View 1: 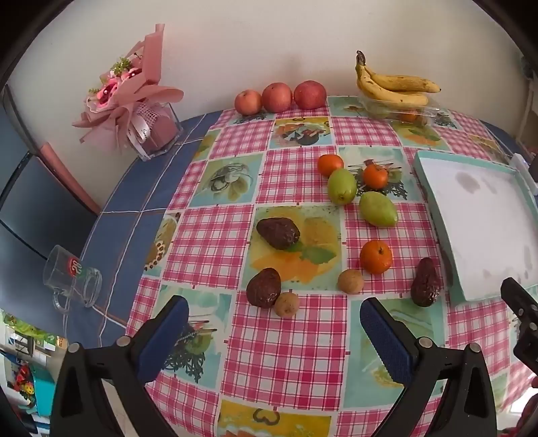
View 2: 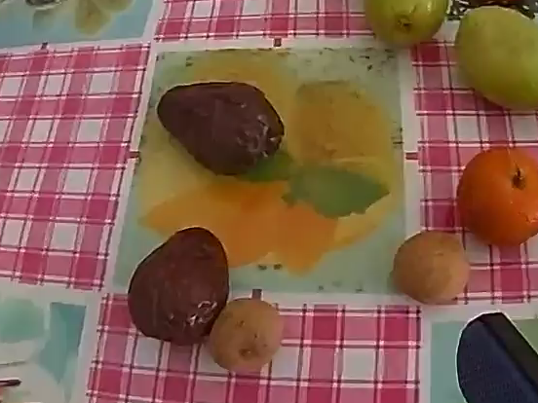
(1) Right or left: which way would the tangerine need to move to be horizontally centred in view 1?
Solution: left
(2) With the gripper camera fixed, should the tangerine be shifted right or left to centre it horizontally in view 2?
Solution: left
